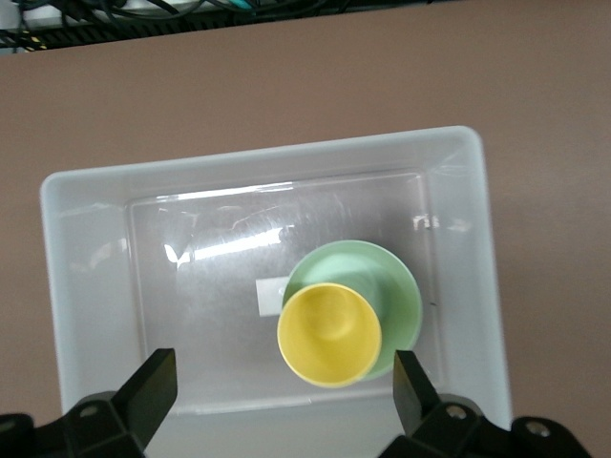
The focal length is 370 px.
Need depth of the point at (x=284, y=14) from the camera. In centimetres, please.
I'd say 37.1 centimetres.
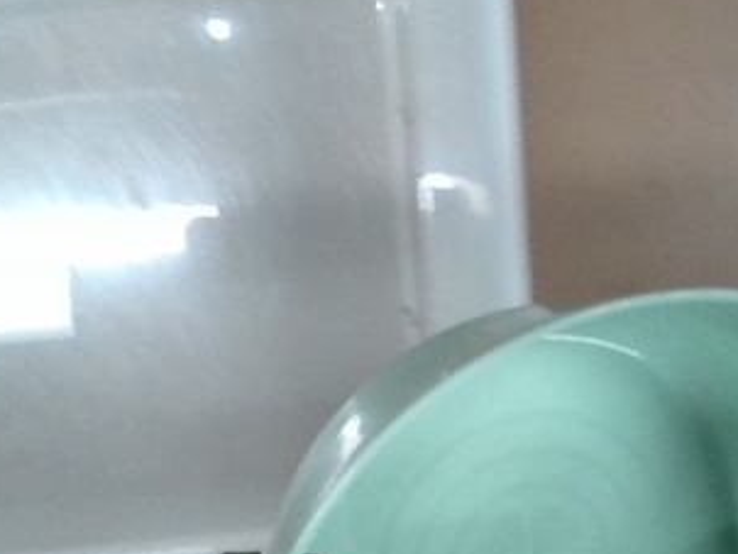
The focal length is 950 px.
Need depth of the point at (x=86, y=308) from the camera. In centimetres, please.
I'd say 34.1 centimetres.
